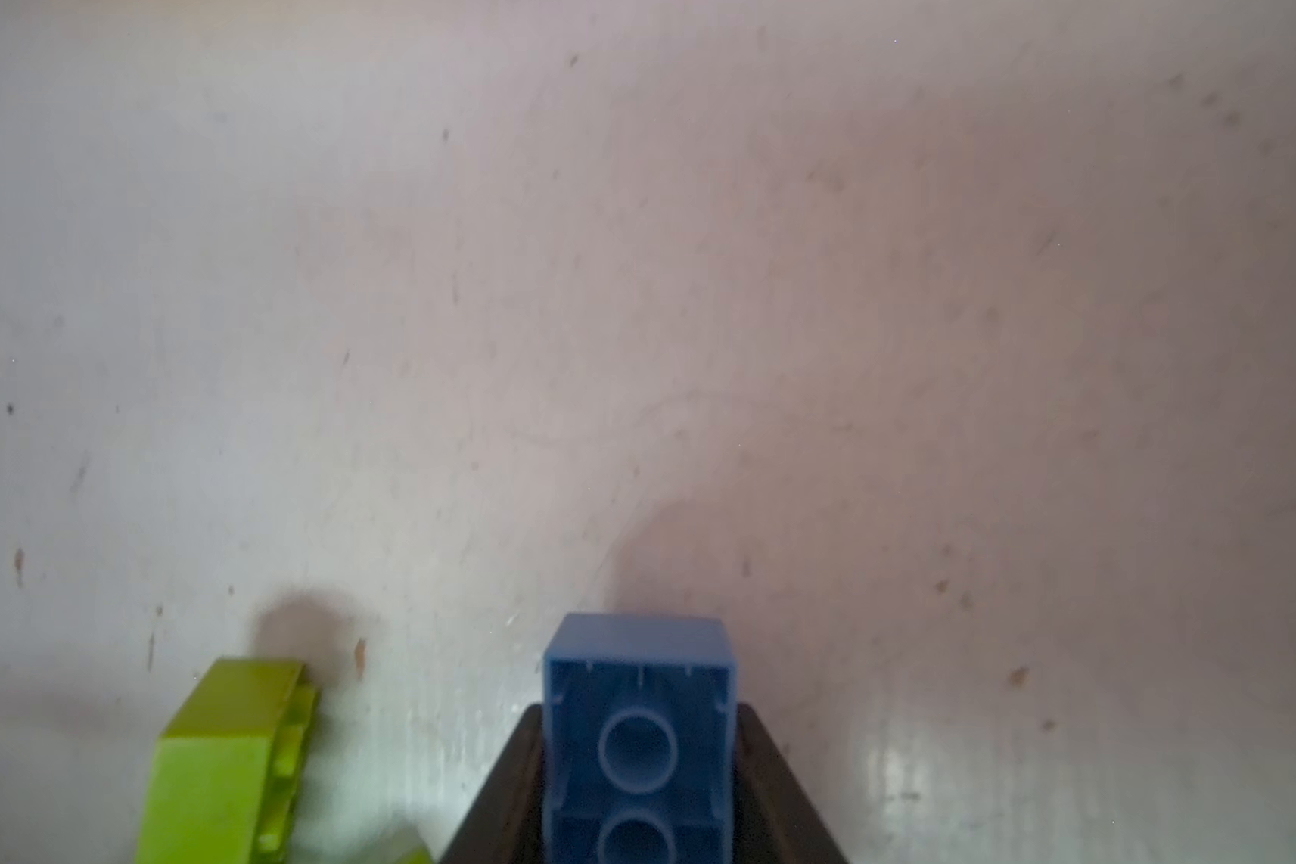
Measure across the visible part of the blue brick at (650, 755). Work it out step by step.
Physical span ≈ 3.0 cm
Edges: (545, 755), (733, 755)
Span in pixels = 733 - 545 = 188 px
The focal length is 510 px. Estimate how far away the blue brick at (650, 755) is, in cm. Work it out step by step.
Distance = focal length · physical span / span in pixels = 510 · 3.0 / 188 = 8.1 cm
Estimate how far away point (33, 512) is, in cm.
15.3
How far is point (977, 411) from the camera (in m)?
0.10
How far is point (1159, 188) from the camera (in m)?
0.10
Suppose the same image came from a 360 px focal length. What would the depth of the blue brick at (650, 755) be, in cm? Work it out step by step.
Distance = focal length · physical span / span in pixels = 360 · 3.0 / 188 = 5.7 cm
